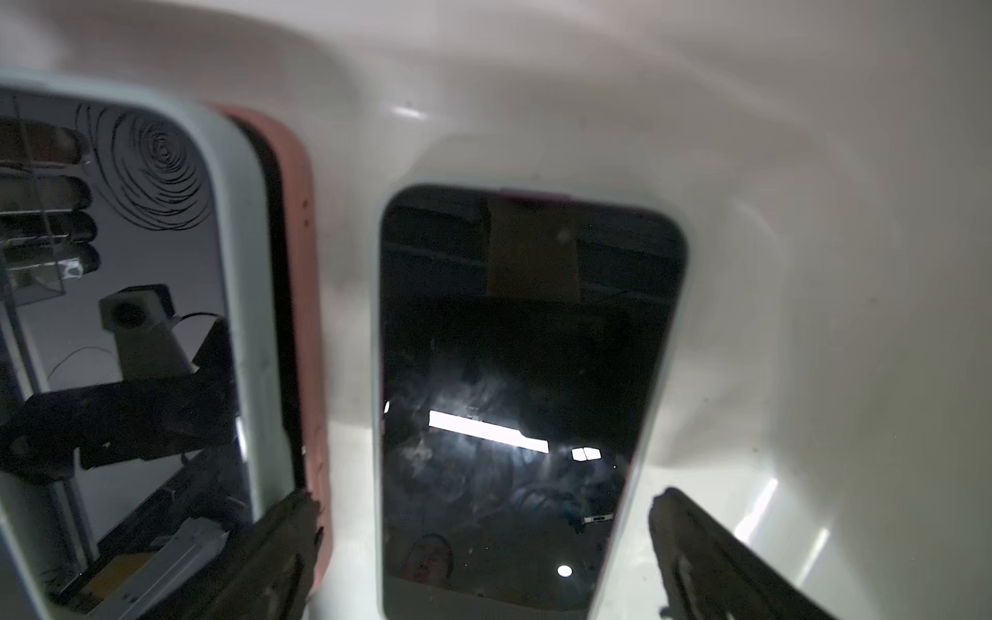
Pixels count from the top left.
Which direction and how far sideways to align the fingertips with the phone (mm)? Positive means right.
10

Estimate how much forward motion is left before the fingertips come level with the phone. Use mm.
17

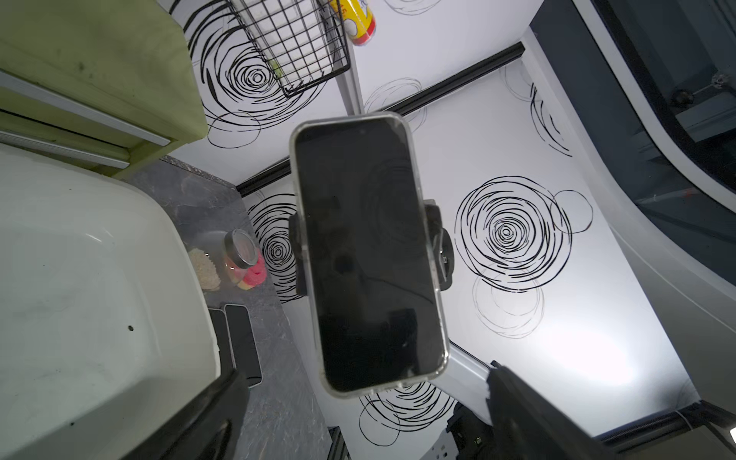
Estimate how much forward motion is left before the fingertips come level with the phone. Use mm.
69

